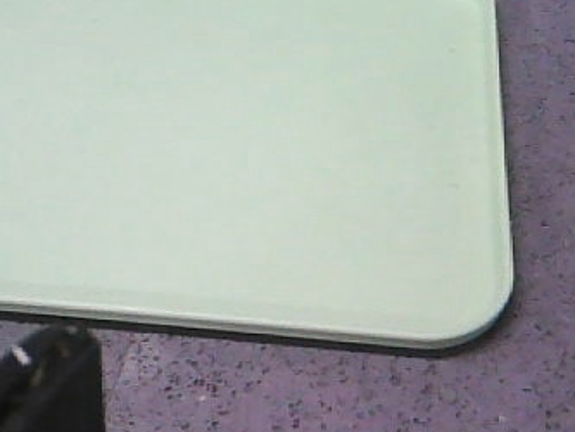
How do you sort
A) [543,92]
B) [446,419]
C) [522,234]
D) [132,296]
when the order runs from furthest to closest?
[543,92], [522,234], [132,296], [446,419]

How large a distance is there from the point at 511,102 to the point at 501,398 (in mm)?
167

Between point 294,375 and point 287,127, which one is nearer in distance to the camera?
point 294,375

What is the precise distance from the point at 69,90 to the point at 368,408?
0.712 ft

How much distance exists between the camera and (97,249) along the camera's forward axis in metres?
0.346

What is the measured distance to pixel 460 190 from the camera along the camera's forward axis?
0.365 metres

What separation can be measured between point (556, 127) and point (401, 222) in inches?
4.01

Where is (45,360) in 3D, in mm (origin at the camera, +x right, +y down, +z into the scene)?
(-28, 17, 103)

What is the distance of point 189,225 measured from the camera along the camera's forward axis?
35.4 centimetres

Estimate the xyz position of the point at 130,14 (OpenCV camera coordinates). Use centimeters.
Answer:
(-8.5, -10.9, 45.9)

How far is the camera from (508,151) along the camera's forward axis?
0.386 meters

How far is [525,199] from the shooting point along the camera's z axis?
36.3 centimetres

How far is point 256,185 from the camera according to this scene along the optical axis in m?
0.369

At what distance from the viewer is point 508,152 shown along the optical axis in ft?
1.262

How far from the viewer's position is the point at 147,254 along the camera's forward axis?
13.52 inches

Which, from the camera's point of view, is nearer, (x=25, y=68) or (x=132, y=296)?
(x=132, y=296)

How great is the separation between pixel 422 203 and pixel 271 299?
8.0 cm

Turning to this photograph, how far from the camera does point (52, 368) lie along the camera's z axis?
0.103 metres

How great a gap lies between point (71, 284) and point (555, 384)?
7.18 inches

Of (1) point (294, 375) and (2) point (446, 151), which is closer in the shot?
(1) point (294, 375)

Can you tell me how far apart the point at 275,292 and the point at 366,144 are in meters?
0.094

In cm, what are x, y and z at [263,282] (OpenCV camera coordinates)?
(-0.9, 2.5, 33.2)

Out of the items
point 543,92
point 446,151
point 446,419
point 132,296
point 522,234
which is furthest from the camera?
point 543,92
